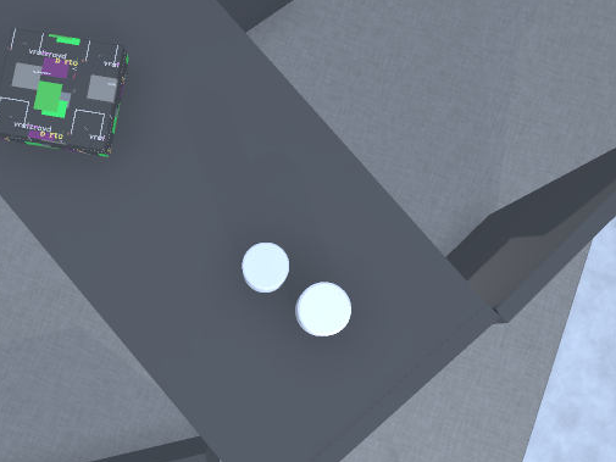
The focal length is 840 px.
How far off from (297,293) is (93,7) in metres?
0.27

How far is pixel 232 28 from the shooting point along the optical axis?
2.110 ft

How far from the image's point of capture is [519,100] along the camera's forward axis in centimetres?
128.4

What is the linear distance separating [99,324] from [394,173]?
486 millimetres

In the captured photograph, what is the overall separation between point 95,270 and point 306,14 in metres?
0.78

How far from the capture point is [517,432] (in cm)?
122.0

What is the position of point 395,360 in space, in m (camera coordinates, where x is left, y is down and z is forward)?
(-0.064, 0.094, 0.619)

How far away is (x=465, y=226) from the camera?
1254mm

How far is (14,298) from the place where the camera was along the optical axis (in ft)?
3.93

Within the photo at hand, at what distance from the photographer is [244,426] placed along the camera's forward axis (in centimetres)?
60.5

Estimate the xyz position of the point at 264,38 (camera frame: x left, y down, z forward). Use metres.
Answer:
(0.067, -0.292, 1.272)

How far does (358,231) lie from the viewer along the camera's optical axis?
62.9 centimetres

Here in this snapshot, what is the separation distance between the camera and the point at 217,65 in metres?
0.64

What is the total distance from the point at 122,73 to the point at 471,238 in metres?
0.68

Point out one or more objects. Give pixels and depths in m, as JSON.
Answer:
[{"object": "cylinder", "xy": [265, 267], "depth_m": 0.577}, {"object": "box", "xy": [60, 93], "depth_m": 0.599}]
